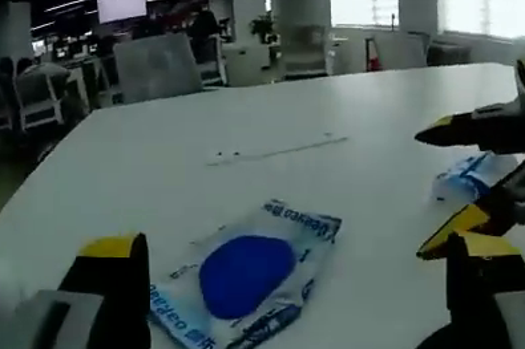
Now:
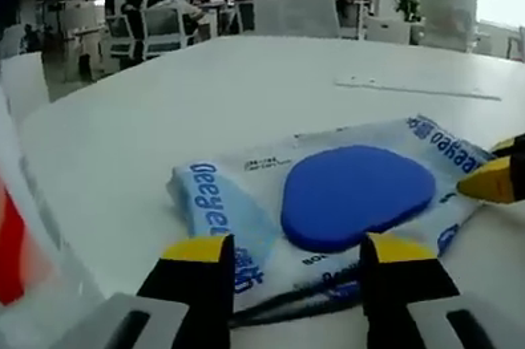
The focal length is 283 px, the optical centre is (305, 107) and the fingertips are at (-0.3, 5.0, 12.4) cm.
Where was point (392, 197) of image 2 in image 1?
[267, 270]
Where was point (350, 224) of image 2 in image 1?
[247, 297]
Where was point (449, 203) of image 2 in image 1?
[306, 262]
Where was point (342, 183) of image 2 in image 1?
[234, 271]
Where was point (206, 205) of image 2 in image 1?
[164, 311]
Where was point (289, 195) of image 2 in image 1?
[205, 289]
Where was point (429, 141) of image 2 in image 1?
[284, 217]
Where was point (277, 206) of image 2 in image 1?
[201, 297]
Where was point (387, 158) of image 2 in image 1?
[258, 242]
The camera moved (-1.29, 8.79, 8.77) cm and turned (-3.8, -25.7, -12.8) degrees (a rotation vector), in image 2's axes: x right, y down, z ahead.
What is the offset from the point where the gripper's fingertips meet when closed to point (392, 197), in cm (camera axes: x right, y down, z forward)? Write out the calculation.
Same point in image 1: (267, 270)
Lens distortion: too large to triangulate
Estimated depth ~ 16.1 cm
Right of the camera ~ 5.3 cm
Down from the camera ~ 5.5 cm
Offset = (right, down, depth) - fingertips = (5.3, 5.5, 16.1) - (-0.3, 5.0, 12.4) = (5.6, 0.5, 3.7) cm
Between the fingers? no
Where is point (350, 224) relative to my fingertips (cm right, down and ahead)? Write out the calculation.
Same point in image 1: (247, 297)
Lens distortion: too large to triangulate
Estimated depth ~ 14.1 cm
Right of the camera ~ 2.4 cm
Down from the camera ~ 6.3 cm
Offset = (right, down, depth) - fingertips = (2.4, 6.3, 14.1) - (-0.3, 5.0, 12.4) = (2.7, 1.3, 1.7) cm
Between the fingers? no
